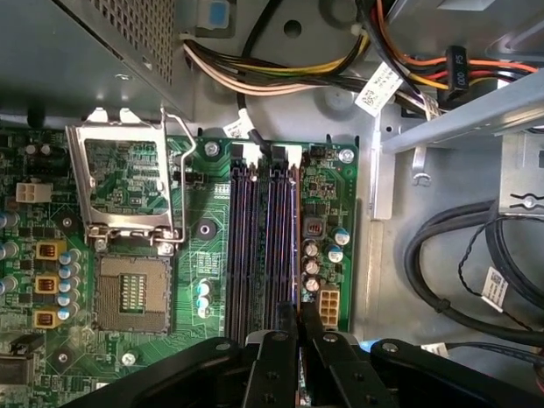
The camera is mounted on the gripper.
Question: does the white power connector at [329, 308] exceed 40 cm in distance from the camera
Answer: no

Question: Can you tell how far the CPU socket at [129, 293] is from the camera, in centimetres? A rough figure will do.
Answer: Close to 19 cm.

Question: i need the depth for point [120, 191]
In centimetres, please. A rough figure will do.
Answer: Maybe 19 cm.

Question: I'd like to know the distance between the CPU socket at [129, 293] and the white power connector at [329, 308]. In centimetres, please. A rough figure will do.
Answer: I get 11 cm.

